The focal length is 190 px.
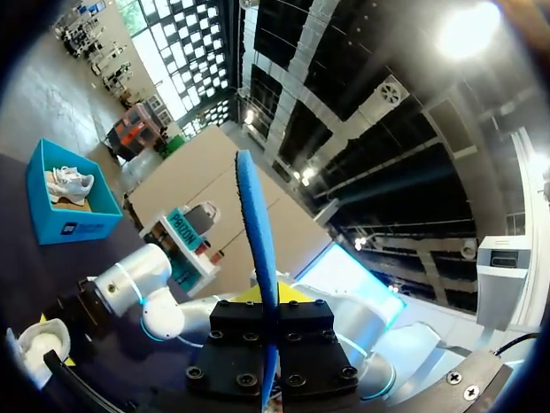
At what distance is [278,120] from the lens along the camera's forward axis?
6379mm

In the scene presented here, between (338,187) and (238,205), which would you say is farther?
(338,187)

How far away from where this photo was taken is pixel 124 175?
279.3cm

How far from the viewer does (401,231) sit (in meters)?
5.035

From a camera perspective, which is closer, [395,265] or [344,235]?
[395,265]

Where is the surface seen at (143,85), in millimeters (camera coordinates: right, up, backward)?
(-4680, 4398, -4425)

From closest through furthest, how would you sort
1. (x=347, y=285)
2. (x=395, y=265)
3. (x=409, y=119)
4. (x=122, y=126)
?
(x=347, y=285), (x=122, y=126), (x=409, y=119), (x=395, y=265)

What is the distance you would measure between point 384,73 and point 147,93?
737.0cm

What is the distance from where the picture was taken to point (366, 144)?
14.160 ft

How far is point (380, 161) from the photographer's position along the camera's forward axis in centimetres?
427.6

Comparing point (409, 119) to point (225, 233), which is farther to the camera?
point (409, 119)

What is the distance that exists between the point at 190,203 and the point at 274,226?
3.437 ft

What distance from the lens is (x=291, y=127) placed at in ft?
20.262

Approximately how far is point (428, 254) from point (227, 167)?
6.262 m

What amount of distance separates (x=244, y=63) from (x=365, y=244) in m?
8.484

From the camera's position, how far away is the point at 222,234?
2.061m

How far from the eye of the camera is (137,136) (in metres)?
2.743

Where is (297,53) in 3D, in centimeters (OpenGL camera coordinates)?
(56.8, 385.6, -353.9)

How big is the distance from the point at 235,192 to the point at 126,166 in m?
3.016

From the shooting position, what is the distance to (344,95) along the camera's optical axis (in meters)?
3.746

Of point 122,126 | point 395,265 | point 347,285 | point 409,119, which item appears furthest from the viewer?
point 395,265

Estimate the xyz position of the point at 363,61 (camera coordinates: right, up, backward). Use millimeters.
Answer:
(1865, 3059, -2727)

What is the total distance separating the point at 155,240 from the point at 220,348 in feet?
6.121
